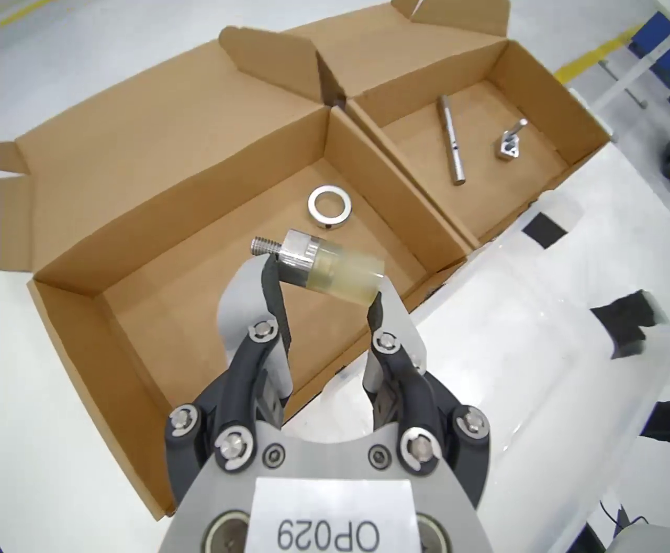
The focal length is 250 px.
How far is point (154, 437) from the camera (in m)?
0.18
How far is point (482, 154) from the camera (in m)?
0.35
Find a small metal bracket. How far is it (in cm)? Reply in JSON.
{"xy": [507, 146], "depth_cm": 33.9}
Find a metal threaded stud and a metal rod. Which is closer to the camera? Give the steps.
Metal threaded stud: at (318, 263), depth: about 12.2 cm
Metal rod: at (450, 139), depth: about 33.5 cm
Compare the depths: 12.2 < 33.5
Closer: metal threaded stud
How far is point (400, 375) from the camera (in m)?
0.08
